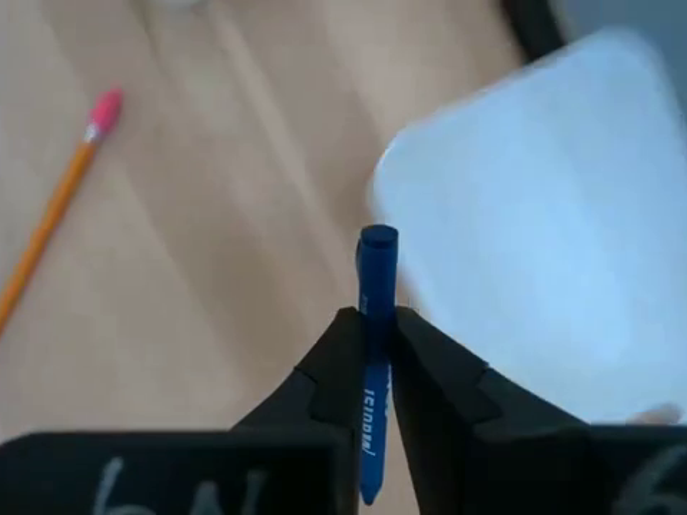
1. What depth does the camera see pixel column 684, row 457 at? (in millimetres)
36 mm.
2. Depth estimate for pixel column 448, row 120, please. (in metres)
0.210 m.
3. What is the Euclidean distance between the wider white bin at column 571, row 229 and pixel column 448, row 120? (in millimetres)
132 mm.
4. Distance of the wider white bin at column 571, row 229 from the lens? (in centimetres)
29.1 cm.
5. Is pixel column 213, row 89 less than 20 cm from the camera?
No.
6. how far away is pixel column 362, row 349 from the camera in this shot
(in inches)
3.6 in.
